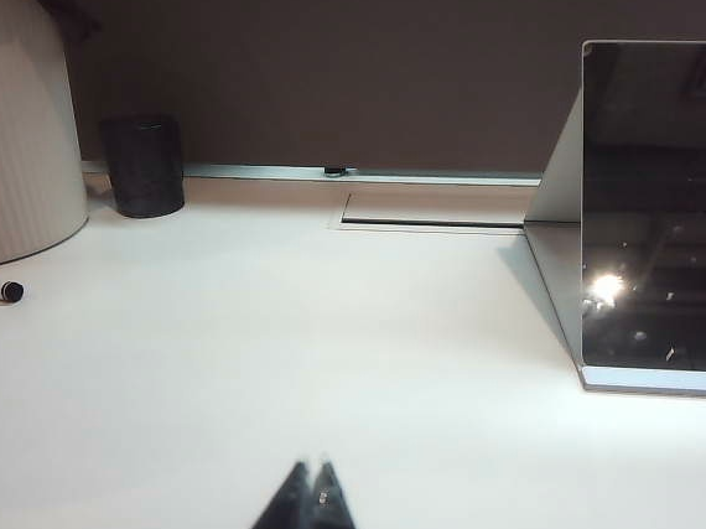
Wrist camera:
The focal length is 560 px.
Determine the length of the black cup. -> Around 4.4 inches.
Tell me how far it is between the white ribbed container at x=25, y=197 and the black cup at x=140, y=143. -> Around 5.0 inches.
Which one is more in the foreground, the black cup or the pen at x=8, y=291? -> The pen.
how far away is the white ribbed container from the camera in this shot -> Around 20.5 inches.
